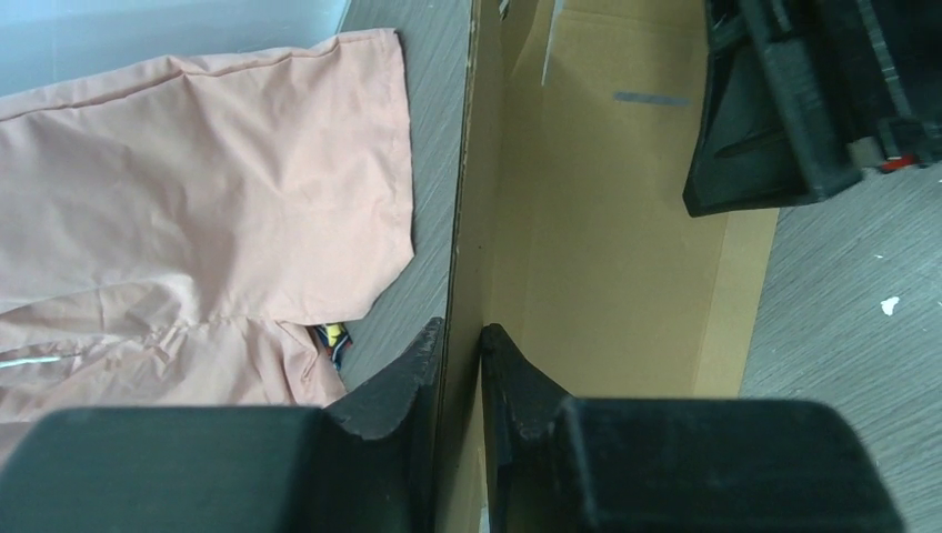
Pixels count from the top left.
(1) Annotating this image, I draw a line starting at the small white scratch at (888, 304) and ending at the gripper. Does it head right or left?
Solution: left
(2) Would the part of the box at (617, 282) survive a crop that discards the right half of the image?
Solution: no
